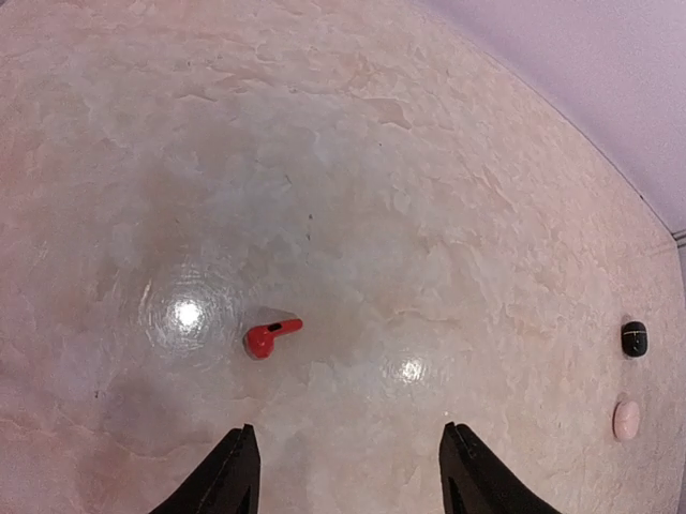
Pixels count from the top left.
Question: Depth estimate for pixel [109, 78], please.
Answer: 188 mm

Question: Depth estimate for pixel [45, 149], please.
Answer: 161 mm

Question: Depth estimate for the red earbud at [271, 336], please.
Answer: 185 mm

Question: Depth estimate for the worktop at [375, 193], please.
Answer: 252 mm

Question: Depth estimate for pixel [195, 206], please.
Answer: 195 mm

